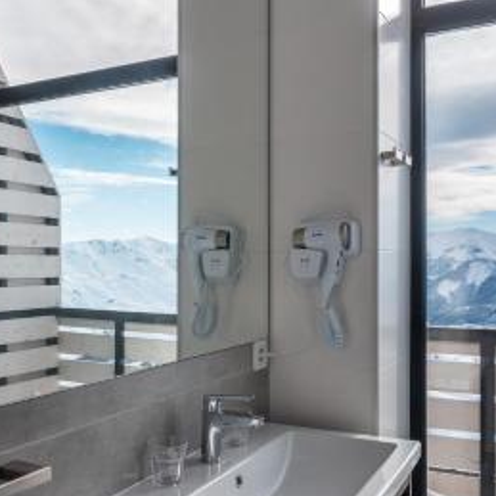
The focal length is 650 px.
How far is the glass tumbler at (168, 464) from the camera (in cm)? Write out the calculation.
Opposite edges: (168, 443), (168, 485)
True size ≈ 9.5 cm
Apparent size = 485 − 443 = 42 px
Distance from the camera = focal length × true size / apparent size = 650 × 9.5 / 42 = 147.0 cm
